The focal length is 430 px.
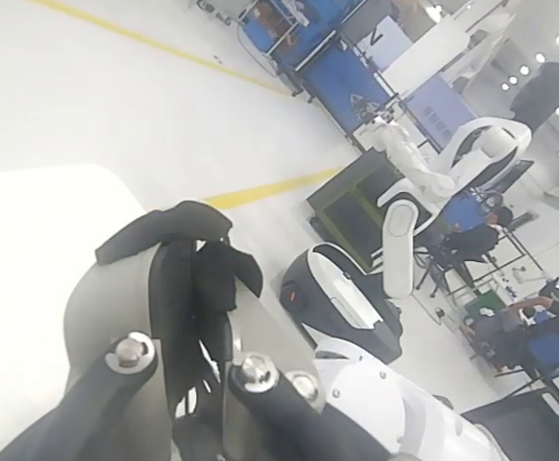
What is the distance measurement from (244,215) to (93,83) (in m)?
1.12

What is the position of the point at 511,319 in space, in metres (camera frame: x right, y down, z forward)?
(2.199, 0.902, 4.699)

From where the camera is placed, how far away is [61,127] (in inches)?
69.88

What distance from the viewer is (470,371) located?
4348mm

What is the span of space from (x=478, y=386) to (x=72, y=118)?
4068mm

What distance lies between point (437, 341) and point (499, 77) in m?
4.63

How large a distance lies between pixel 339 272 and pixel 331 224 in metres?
1.11

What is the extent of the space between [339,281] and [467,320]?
3402 millimetres

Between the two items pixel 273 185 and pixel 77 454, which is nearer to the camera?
pixel 77 454

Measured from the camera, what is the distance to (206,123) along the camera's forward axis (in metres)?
3.13

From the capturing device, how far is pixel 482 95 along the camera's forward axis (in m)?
7.11

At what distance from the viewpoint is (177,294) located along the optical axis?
0.12m

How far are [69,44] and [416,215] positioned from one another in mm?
2006

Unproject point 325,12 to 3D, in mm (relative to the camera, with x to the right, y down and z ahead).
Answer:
(481, -2674, 5768)

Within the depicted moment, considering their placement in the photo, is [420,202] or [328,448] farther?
[420,202]

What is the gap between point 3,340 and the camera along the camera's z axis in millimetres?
363

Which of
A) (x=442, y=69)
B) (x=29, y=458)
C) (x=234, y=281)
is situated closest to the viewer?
(x=29, y=458)

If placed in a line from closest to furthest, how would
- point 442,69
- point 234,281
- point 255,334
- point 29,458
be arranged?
1. point 29,458
2. point 255,334
3. point 234,281
4. point 442,69

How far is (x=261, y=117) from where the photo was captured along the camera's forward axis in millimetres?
4342

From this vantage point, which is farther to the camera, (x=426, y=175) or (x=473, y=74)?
(x=473, y=74)

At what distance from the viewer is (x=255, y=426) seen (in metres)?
0.08

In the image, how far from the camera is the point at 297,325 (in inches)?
90.33

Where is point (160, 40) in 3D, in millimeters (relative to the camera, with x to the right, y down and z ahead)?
(-985, -1509, 3464)
